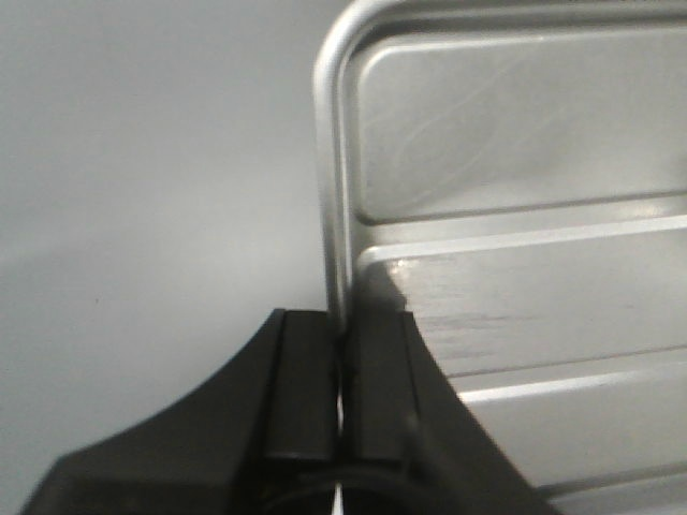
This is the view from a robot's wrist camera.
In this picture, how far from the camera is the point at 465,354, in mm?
Depth: 141 mm.
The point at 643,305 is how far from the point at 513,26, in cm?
Around 8.2 cm, point to point.
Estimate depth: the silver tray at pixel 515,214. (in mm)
The depth is 125 mm.
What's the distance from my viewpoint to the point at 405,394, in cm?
Roughly 8.3 cm from the viewpoint.
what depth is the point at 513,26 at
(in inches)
Approximately 4.3 in.
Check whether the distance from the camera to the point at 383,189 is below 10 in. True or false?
True
